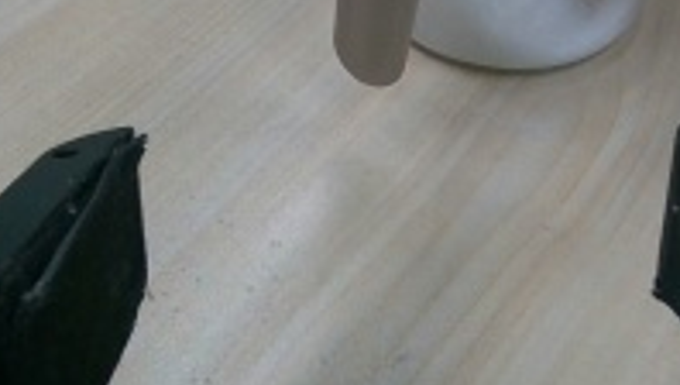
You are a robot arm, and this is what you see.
From the viewpoint of this photo, point (369, 379) is 15.2 cm away.
The estimated depth of point (396, 104) from the camera is 19.0 cm.
Seen from the camera, point (273, 84) lies at a depth of 19.3 cm.
The z-distance from the camera to point (441, 32) is 19.5 cm.
Point (273, 84) lies at a distance from point (396, 104) of about 3.3 cm.
The camera is separated from point (482, 242) by 17.0 cm.
